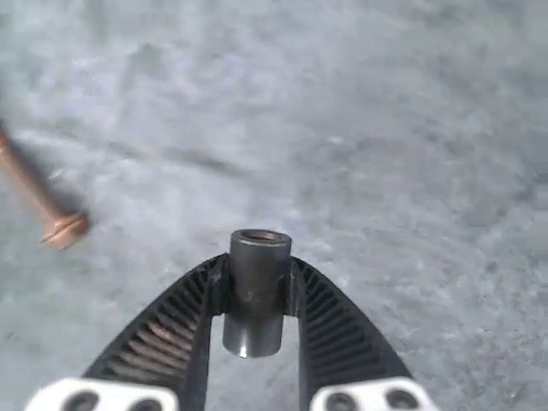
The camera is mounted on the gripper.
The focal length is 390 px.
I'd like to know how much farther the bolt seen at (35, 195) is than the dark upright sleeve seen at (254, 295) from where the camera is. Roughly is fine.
Approximately 2 inches
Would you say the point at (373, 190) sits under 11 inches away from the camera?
Yes
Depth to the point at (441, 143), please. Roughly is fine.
Approximately 6 inches
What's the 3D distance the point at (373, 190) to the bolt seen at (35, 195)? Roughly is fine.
Approximately 6 inches
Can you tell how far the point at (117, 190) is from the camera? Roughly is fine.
Approximately 7 inches
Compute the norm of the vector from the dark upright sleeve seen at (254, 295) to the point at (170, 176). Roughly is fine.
Approximately 3 inches
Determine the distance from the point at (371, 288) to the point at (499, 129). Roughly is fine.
Approximately 3 inches
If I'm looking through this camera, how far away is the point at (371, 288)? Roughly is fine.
Approximately 7 inches
